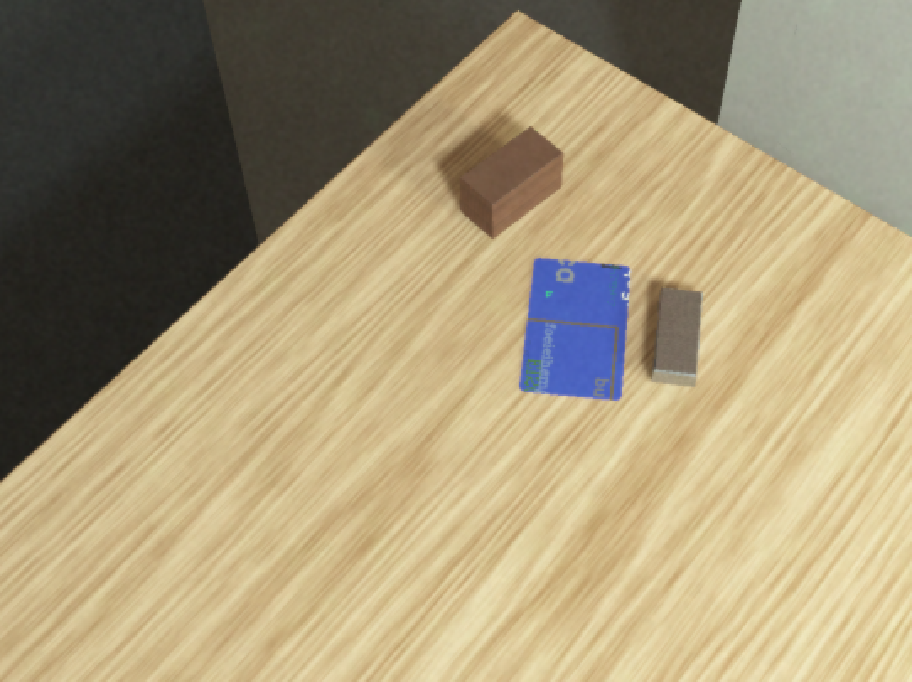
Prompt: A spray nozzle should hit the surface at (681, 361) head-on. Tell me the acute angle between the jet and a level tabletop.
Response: 90°

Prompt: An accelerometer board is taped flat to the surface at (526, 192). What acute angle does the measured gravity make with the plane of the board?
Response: 1°

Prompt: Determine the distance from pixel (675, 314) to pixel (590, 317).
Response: 4.6 cm

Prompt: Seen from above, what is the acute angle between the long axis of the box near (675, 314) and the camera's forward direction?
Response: 11°

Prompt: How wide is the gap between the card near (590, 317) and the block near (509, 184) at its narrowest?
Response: 2.7 cm

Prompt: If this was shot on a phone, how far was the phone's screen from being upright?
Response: 58°

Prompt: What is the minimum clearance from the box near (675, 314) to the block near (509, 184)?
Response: 9.1 cm

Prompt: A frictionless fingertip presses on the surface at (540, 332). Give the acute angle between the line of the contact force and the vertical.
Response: 0°

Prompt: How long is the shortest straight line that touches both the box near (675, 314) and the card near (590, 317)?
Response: 1.5 cm

